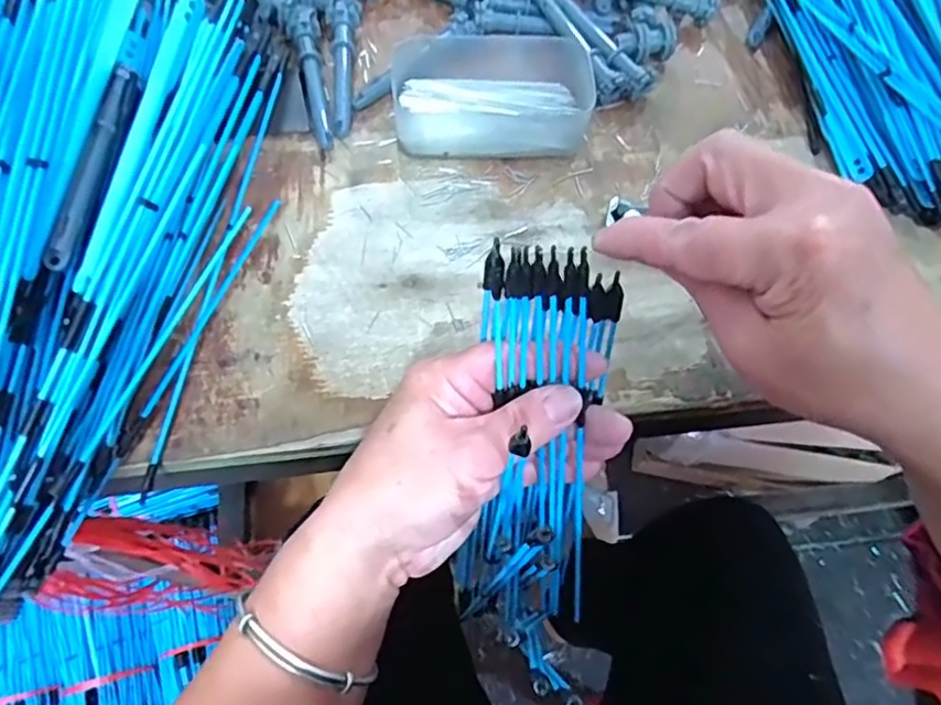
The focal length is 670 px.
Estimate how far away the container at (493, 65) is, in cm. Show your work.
Edges: (392, 94), (596, 94)
Real span ≈ 12.6 cm
Apparent span = 596 − 392 = 204 px
Depth = focal length × real span / apparent span = 670 × 12.6 / 204 = 41.4 cm
